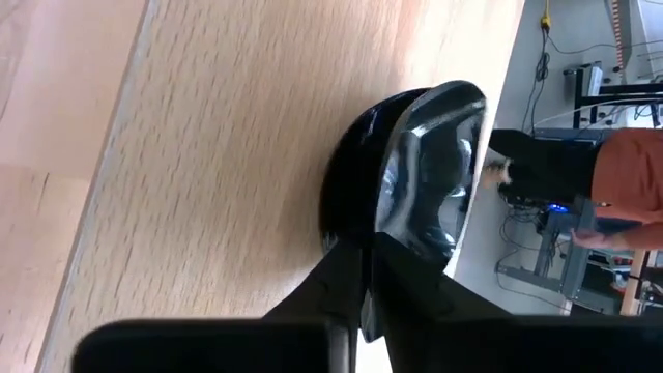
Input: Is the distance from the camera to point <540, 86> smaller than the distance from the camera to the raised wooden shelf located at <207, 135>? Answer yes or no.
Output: No
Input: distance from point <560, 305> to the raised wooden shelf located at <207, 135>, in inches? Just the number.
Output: 149.3
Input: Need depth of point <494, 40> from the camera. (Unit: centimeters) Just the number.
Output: 20.2
